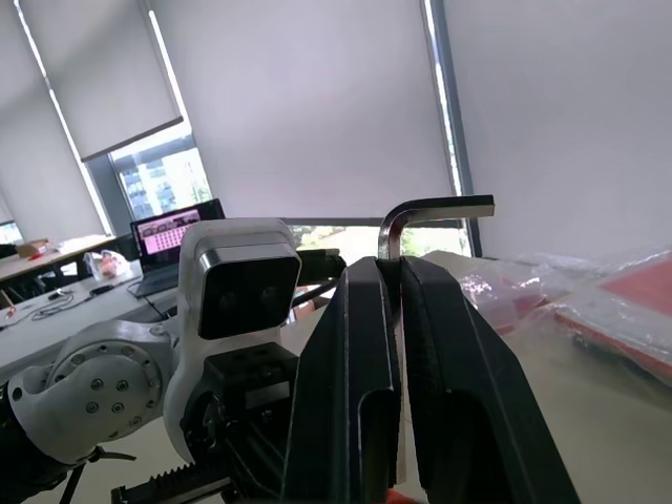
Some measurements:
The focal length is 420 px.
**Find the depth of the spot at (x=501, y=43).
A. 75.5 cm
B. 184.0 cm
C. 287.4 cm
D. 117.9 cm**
A. 75.5 cm

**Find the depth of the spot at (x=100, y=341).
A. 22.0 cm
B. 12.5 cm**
A. 22.0 cm

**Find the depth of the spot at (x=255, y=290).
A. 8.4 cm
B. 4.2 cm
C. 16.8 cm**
C. 16.8 cm

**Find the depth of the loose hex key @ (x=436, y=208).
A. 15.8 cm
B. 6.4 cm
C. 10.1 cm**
C. 10.1 cm

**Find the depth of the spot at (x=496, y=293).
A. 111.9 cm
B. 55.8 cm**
B. 55.8 cm

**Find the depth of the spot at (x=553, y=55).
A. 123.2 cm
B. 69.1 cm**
B. 69.1 cm

